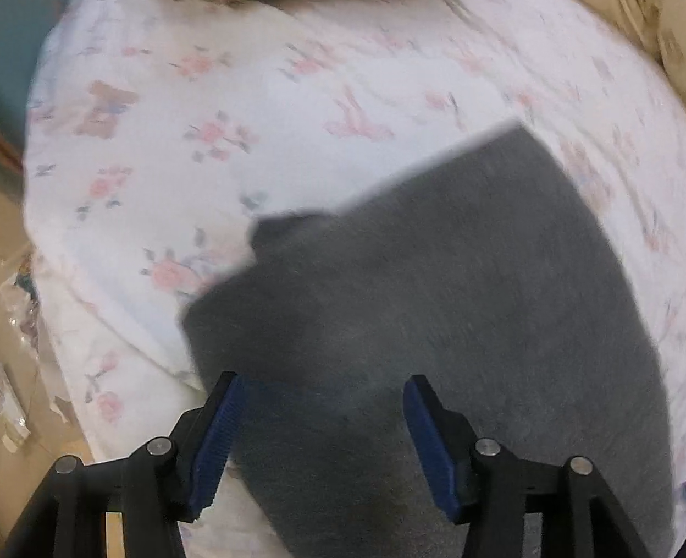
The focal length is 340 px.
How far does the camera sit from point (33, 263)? 18.6 centimetres
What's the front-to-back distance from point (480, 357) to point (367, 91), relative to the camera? 11.3 centimetres
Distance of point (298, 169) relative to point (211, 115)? 9.0 centimetres
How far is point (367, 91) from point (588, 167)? 21.8 centimetres
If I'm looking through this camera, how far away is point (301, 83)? 24.3 centimetres
